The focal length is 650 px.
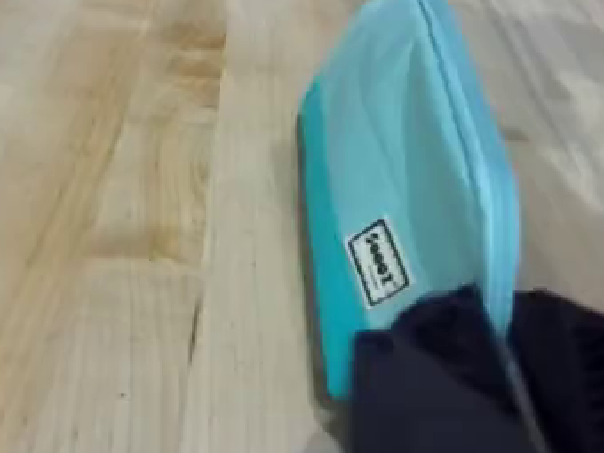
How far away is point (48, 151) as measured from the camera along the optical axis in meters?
0.308

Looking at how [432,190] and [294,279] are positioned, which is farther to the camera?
[294,279]

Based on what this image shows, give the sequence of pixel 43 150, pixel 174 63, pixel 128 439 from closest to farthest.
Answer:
pixel 128 439, pixel 43 150, pixel 174 63

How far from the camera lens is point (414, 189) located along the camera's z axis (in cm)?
23.2

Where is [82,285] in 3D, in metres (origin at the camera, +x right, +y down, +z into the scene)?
(-0.085, 0.023, 0.256)

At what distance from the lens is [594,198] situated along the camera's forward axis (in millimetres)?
381

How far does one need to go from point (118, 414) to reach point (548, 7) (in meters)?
0.549

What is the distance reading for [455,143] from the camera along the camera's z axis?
0.221m

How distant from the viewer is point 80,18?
0.400m

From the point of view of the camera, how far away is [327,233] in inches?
10.49

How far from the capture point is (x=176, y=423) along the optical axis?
0.221m

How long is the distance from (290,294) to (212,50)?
0.196 m

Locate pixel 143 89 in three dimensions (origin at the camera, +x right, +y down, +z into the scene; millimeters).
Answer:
(-85, -73, 361)

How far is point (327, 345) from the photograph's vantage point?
0.238m

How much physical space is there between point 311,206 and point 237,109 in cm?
10.1

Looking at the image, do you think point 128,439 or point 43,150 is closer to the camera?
point 128,439

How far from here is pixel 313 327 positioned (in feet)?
0.866

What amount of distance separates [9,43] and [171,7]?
11.0 cm

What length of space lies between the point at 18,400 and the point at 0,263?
0.204 ft

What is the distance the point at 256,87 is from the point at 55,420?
0.232 m

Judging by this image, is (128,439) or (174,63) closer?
(128,439)

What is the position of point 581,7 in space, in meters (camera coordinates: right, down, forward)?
(0.271, -0.211, 0.622)

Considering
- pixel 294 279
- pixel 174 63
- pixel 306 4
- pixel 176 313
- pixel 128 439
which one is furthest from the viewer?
pixel 306 4
